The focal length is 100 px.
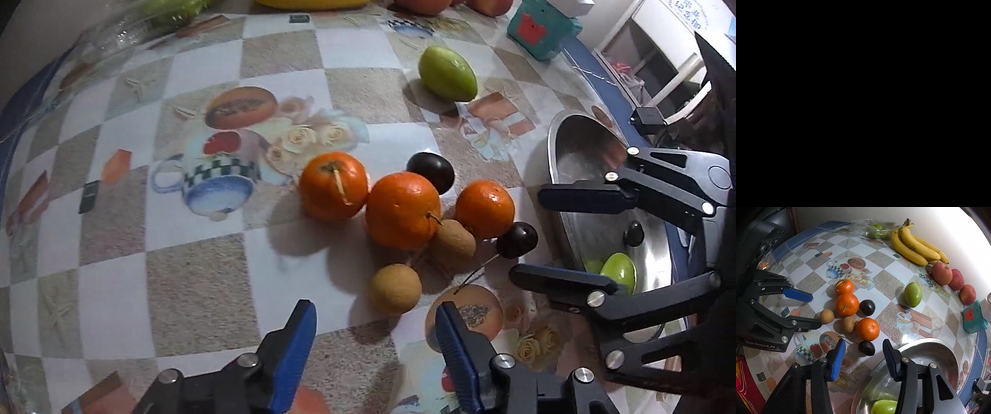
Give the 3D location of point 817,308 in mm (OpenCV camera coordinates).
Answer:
(-91, -17, 180)

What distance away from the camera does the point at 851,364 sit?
0.147m

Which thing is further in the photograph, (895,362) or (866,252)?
(866,252)

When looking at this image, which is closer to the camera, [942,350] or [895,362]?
[895,362]

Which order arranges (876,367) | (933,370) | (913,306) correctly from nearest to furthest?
(933,370)
(876,367)
(913,306)

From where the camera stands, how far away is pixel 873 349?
0.138 m

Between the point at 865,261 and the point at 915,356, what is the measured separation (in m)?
0.247

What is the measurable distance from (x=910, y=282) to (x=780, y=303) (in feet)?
1.006

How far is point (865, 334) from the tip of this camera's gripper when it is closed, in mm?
15

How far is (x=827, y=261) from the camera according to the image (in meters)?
0.229

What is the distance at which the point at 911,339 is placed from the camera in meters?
0.166

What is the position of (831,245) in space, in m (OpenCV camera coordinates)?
(-0.108, -0.245, 0.260)

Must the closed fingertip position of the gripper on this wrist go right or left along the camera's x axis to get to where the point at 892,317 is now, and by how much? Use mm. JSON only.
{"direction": "right", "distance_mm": 55}

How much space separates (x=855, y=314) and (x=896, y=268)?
16.6 centimetres

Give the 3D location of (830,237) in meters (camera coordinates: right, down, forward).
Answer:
(-0.133, -0.329, 0.288)

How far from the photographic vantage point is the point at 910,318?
18.1 cm

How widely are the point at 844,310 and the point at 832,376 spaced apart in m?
0.102

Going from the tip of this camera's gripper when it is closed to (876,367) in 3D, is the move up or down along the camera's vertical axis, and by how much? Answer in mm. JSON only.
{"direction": "down", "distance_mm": 31}

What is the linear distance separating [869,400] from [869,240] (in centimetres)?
44.7

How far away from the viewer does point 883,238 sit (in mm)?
284

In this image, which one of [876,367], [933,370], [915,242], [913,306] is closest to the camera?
[933,370]

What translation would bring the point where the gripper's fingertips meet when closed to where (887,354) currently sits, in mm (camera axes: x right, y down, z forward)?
(25, 4, -33)

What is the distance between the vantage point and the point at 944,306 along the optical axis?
196mm

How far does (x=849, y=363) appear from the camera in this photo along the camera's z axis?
14.8 cm

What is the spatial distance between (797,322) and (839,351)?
61 mm

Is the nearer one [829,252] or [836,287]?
[836,287]

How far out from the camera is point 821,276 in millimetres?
210
